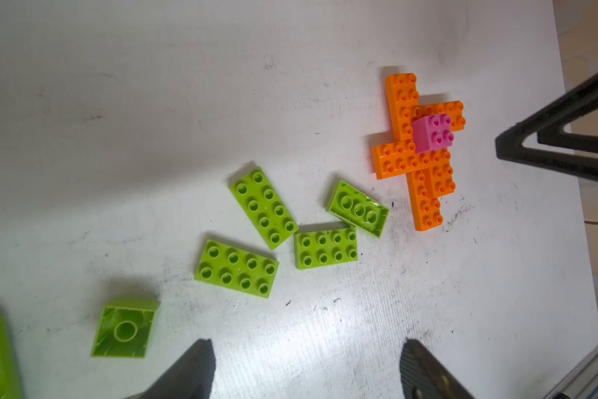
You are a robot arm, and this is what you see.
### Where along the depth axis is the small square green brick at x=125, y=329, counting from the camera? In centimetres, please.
16.7 centimetres

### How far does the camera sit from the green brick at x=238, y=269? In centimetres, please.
20.2 centimetres

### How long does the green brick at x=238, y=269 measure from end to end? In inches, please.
2.4 inches

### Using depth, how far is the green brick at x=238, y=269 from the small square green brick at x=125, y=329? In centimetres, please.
8.2 centimetres

